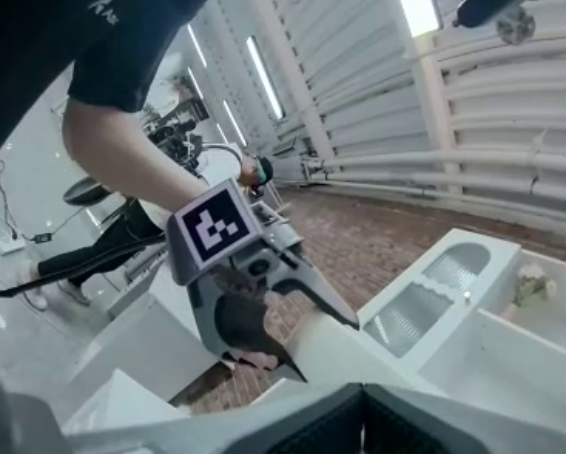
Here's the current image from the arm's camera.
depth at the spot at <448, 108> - 1.46 metres
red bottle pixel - not in this picture
